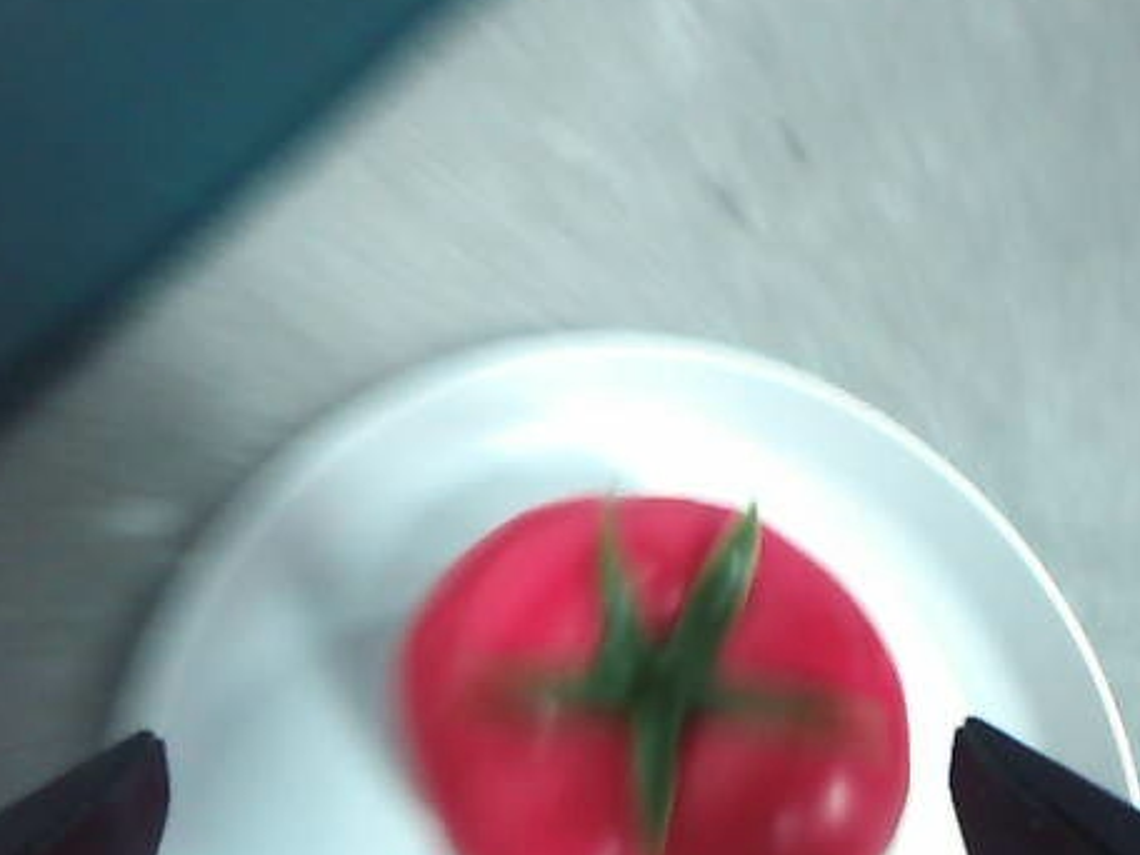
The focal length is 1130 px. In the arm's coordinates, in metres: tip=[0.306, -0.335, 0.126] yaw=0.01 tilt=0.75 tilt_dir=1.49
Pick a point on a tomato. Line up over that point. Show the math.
Tomato: at (661, 723)
Going straight down, the gripper lands at: (547, 804)
Error right in the image ≈ 0.016 m
Error up in the image ≈ 0.011 m
Image right, in the arm's axes = (cos(yaw), sin(yaw)) = (cos(0.01), sin(0.01)) = (1.000, 0.010)
Image up, in the arm's axes = (-sin(yaw), cos(yaw)) = (-0.010, 1.000)
Move = error right × image right + error up × image up = 0.016 × (1.000, 0.010) + 0.011 × (-0.010, 1.000) = (0.016, 0.011) m
New position = tip + move = (0.306, -0.335) + (0.016, 0.011) = (0.322, -0.324) m
Length of the move = √(0.016² + 0.011²) = 0.019 m
Lined up before the move (within 0.02 m)? 0.019 < 0.02, so yes
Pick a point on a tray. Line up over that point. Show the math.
Tray: at (23, 161)
Going straight down, the gripper lands at: (547, 804)
Error right in the image ≈ -0.108 m
Error up in the image ≈ 0.136 m
Image right, in the arm's axes = (cos(yaw), sin(yaw)) = (cos(0.01), sin(0.01)) = (1.000, 0.010)
Image up, in the arm's axes = (-sin(yaw), cos(yaw)) = (-0.010, 1.000)
Move = error right × image right + error up × image up = -0.108 × (1.000, 0.010) + 0.136 × (-0.010, 1.000) = (-0.109, 0.135) m
New position = tip + move = (0.306, -0.335) + (-0.109, 0.135) = (0.197, -0.200) m
Length of the move = √((-0.109)² + 0.135²) = 0.174 m
Lined up before the move (within 0.02 m)? 0.174 ≥ 0.02, so no
